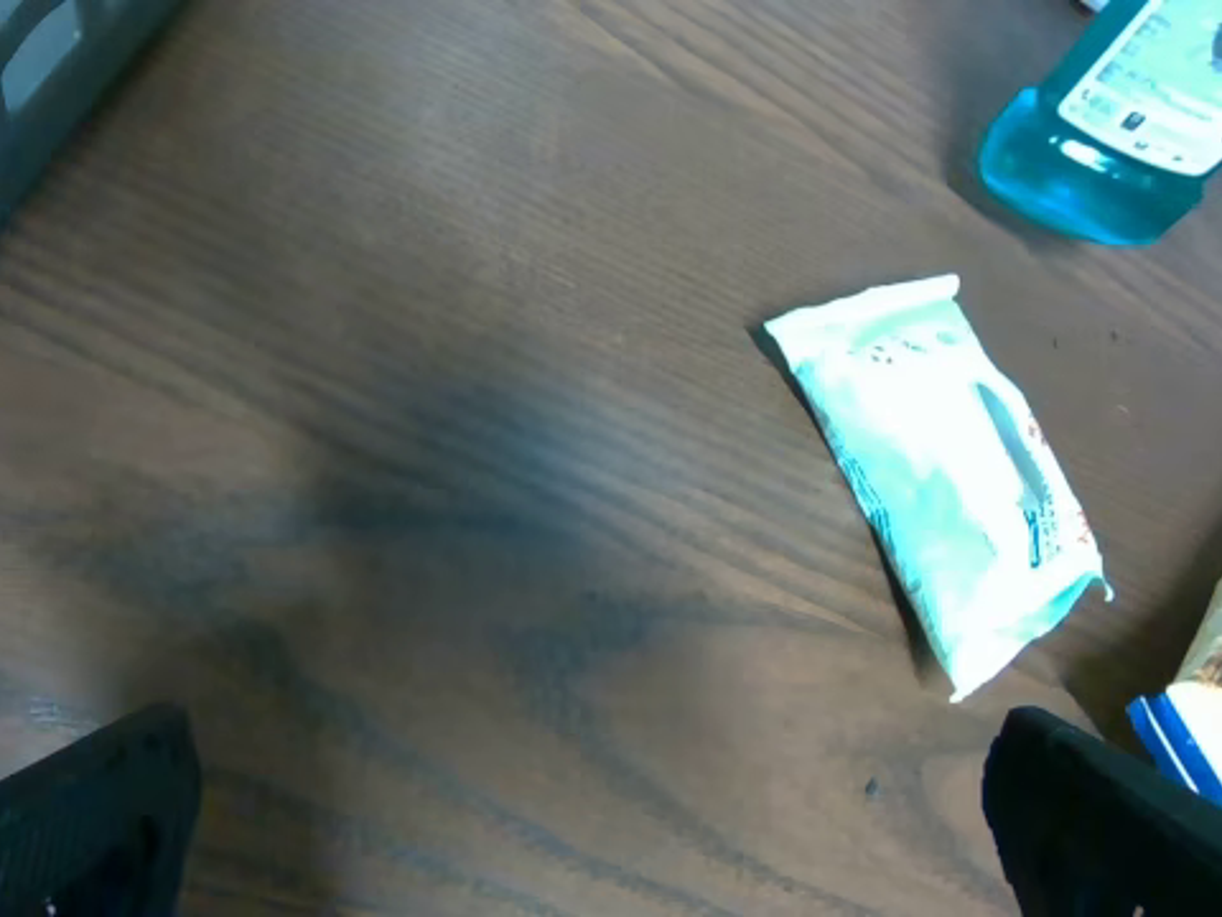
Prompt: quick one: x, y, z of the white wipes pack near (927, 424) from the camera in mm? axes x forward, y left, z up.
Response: (241, -100, 11)

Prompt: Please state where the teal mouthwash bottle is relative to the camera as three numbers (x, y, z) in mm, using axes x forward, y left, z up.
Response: (292, -187, 114)

